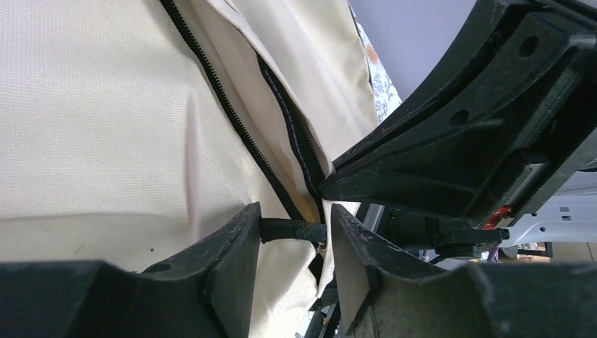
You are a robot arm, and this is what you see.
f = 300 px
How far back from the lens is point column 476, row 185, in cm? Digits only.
14.7
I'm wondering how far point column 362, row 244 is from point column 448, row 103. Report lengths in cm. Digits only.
8.0
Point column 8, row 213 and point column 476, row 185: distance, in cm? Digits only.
18.6
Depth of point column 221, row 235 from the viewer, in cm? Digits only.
10.0
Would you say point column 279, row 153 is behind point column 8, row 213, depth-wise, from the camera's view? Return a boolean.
true
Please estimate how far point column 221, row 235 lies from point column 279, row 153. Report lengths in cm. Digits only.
8.5
